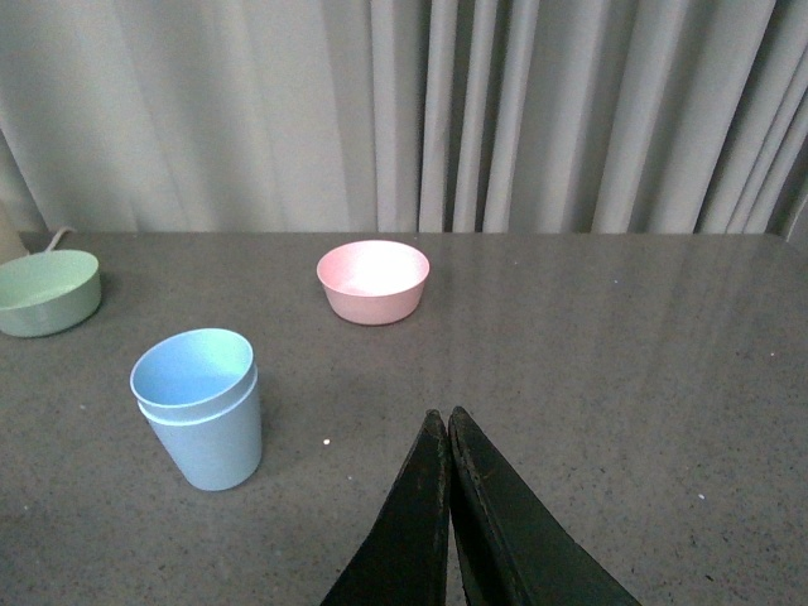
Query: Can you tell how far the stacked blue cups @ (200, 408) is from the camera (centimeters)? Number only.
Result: 29.8
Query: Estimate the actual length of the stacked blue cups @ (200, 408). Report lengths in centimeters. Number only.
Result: 11.4
